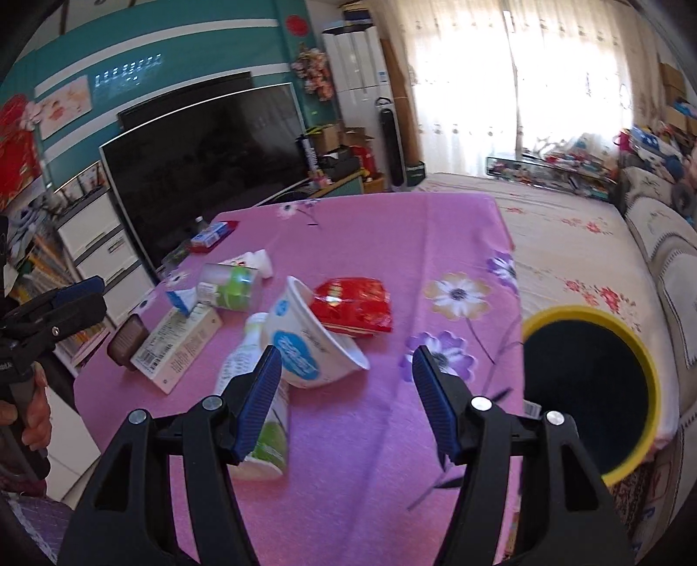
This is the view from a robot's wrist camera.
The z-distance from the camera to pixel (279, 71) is 173 cm.
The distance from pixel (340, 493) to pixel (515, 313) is 22 cm.
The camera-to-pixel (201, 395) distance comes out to 23 cm.
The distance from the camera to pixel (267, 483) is 15 cm.
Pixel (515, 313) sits 23 cm from the camera.
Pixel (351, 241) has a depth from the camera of 40 cm.
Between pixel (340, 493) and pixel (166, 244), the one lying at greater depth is pixel (166, 244).
